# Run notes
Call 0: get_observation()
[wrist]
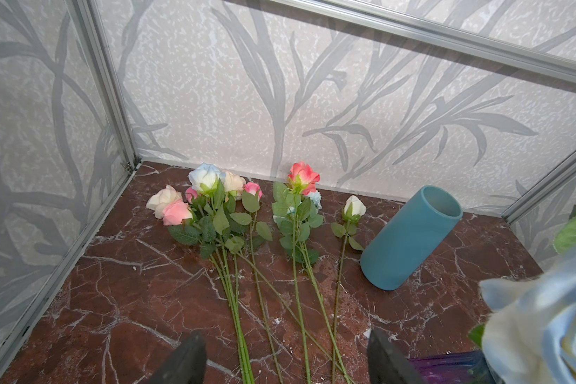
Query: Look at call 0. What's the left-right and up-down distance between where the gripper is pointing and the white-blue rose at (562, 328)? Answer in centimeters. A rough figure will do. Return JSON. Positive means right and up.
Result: {"right_cm": 10, "up_cm": 1}
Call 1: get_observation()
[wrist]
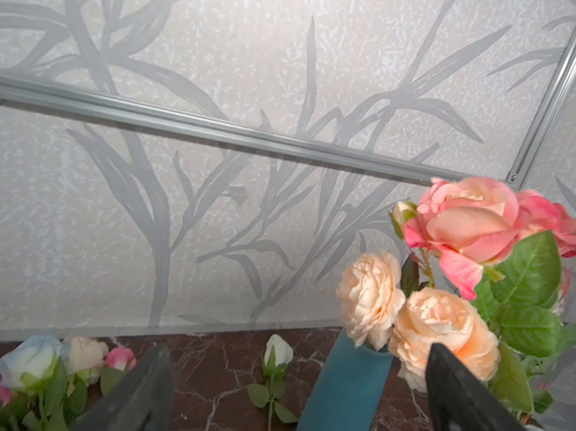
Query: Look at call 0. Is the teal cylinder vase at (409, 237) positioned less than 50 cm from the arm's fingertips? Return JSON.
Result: {"answer": true}
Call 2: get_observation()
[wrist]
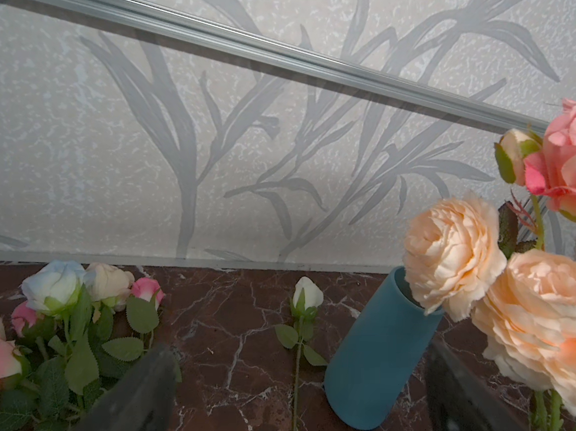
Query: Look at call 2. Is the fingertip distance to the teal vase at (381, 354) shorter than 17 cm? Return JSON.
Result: {"answer": false}
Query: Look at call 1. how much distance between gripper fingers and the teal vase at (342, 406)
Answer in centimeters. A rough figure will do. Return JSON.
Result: {"answer_cm": 44}
